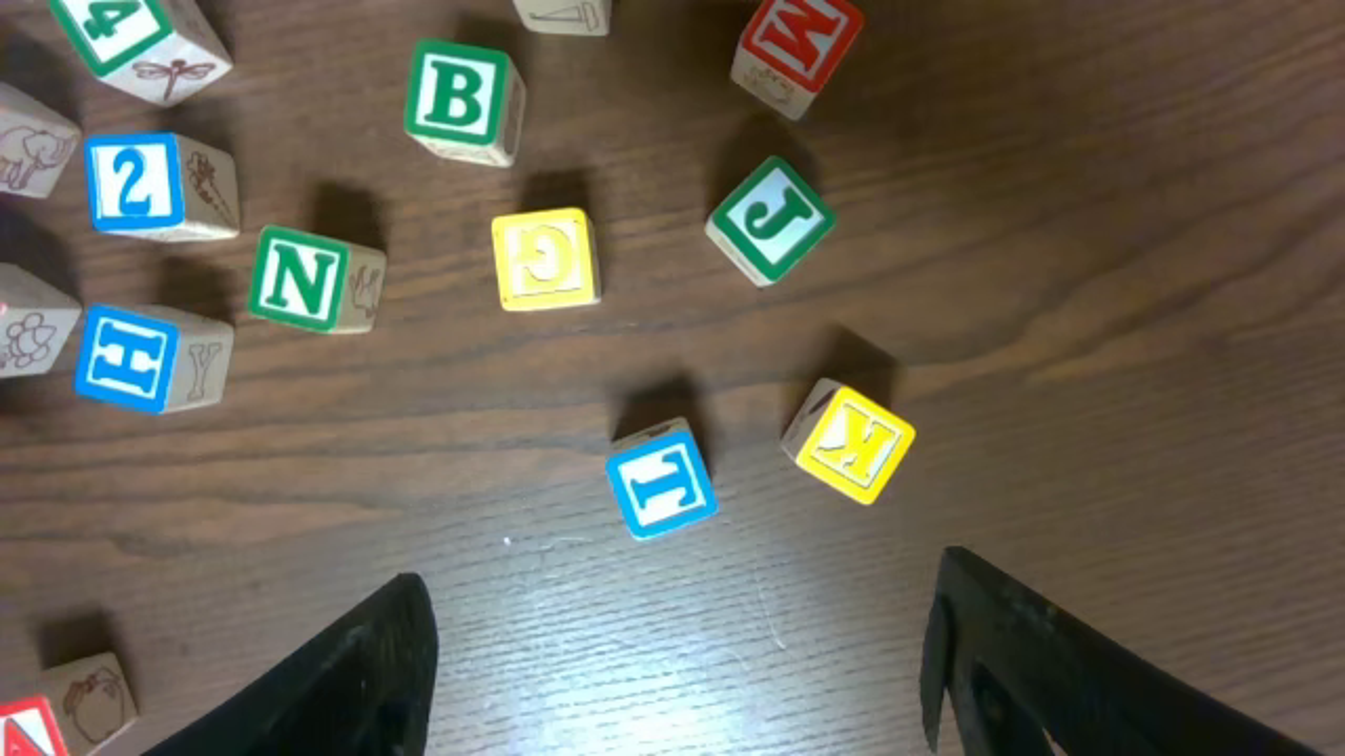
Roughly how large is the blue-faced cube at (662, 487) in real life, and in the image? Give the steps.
Real size: about 3.4 cm
Endpoints: (641, 431), (678, 527)
Size in pixels = sqrt((678 - 641)^2 + (527 - 431)^2) = 103 px
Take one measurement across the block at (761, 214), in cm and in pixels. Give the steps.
Real size: about 3.0 cm
Endpoints: (737, 189), (803, 256)
Size in pixels = sqrt((803 - 737)^2 + (256 - 189)^2) = 94 px
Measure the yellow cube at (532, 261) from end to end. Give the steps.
Real size: about 3.2 cm
Endpoints: (496, 266), (594, 253)
Size in pixels = sqrt((594 - 496)^2 + (266 - 253)^2) = 99 px
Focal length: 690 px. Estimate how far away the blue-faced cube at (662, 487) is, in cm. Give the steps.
Depth = focal length * real size / size in pixels = 690 * 3.4 / 103 = 22.8 cm
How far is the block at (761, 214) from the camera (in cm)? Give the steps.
Depth = focal length * real size / size in pixels = 690 * 3.0 / 94 = 22.0 cm
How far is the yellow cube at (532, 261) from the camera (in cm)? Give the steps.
Depth = focal length * real size / size in pixels = 690 * 3.2 / 99 = 22.3 cm
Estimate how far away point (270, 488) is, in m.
0.254
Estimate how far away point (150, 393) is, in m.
0.220
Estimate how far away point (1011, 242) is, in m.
0.248
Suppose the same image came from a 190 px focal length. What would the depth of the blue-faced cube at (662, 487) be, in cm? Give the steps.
Depth = focal length * real size / size in pixels = 190 * 3.4 / 103 = 6.3 cm
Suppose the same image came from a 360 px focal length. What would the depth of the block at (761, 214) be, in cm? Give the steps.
Depth = focal length * real size / size in pixels = 360 * 3.0 / 94 = 11.5 cm
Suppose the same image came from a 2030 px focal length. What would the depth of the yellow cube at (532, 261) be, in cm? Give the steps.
Depth = focal length * real size / size in pixels = 2030 * 3.2 / 99 = 65.6 cm
